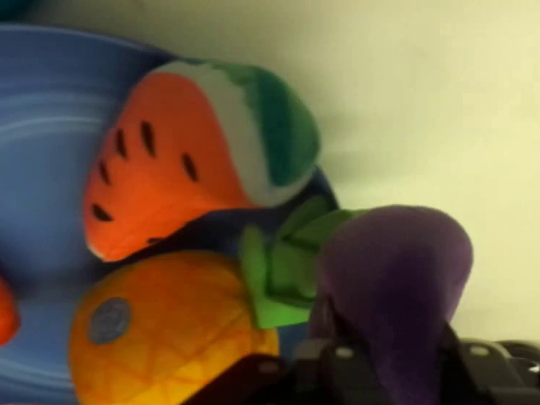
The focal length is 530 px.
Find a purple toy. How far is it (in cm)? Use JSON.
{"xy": [402, 272], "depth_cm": 14.5}
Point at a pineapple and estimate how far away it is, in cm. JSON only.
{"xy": [160, 337], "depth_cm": 22.4}
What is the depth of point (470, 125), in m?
0.26
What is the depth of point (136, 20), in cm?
20.8
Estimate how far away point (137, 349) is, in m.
0.22
